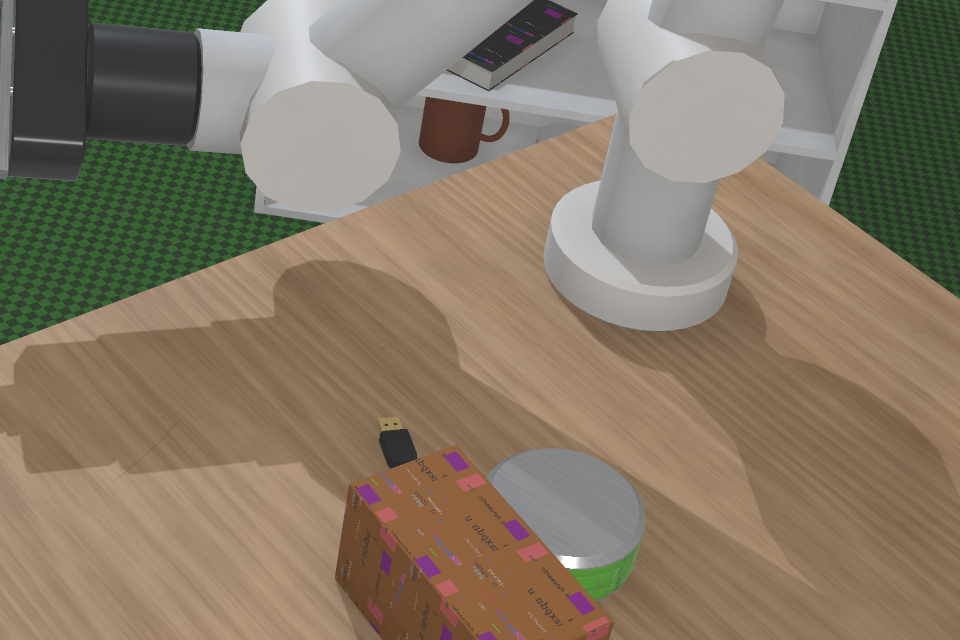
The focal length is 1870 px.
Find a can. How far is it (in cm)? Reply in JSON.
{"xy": [576, 512], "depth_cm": 94.5}
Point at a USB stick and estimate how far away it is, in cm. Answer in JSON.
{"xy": [395, 442], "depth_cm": 100.2}
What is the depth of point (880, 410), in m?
1.099
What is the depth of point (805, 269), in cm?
119.6
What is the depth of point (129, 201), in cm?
254.5
